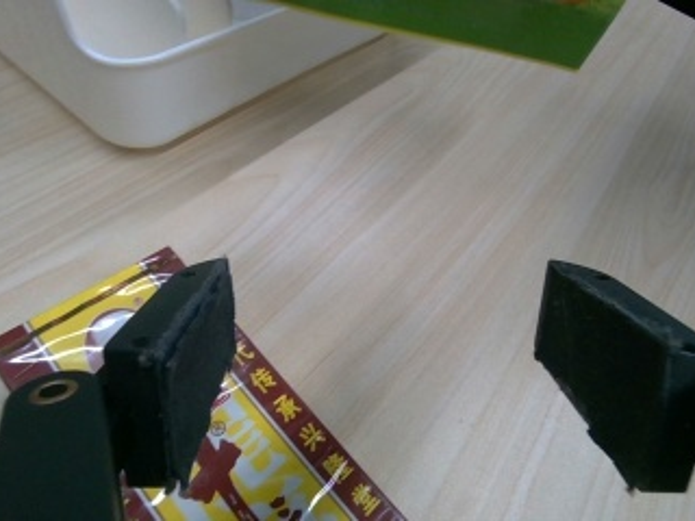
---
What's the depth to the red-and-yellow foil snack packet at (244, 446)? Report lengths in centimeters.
about 12.7 cm
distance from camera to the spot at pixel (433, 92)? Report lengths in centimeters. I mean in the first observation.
about 28.5 cm
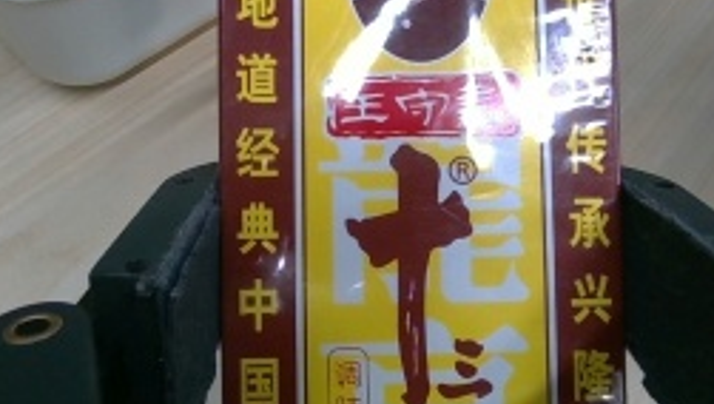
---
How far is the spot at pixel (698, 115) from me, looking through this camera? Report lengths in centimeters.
about 22.7 cm
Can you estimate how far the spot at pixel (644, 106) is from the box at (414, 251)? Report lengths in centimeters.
about 18.4 cm
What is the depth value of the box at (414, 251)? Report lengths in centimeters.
about 8.0 cm
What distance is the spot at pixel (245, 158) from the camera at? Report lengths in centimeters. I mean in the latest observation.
about 7.9 cm
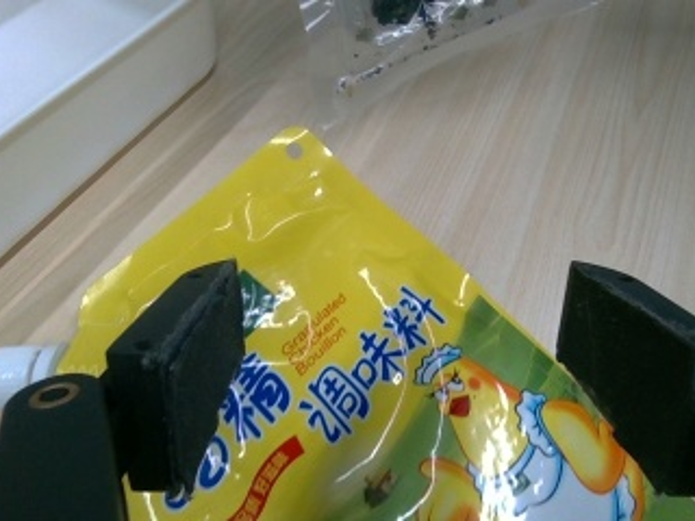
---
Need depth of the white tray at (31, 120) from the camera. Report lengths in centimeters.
about 14.6 cm
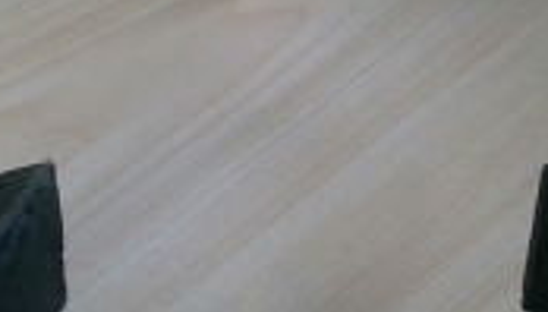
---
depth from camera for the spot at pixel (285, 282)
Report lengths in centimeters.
about 16.8 cm
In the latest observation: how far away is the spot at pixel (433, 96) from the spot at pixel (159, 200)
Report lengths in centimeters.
about 9.0 cm
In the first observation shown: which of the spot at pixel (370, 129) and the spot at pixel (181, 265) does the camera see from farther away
the spot at pixel (370, 129)
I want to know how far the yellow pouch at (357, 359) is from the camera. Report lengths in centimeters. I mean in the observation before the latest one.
about 15.4 cm
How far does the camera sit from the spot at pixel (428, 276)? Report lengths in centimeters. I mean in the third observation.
about 17.4 cm
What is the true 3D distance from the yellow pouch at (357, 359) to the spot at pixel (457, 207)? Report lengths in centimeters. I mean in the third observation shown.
about 9.3 cm
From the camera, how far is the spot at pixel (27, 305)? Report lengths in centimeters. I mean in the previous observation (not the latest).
about 17.1 cm
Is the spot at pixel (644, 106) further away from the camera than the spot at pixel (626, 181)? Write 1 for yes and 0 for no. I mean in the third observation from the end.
1
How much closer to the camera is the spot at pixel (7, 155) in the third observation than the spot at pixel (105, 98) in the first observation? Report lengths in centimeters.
3.0 cm
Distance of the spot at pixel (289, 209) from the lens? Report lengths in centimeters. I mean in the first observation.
about 20.9 cm
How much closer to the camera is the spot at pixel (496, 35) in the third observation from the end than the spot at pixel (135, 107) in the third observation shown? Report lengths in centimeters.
10.9 cm
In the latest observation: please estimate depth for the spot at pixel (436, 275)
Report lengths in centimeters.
about 17.6 cm
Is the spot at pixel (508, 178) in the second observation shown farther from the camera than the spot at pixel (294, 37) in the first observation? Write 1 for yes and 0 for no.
0
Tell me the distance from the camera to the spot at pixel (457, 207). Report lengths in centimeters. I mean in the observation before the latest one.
about 21.2 cm
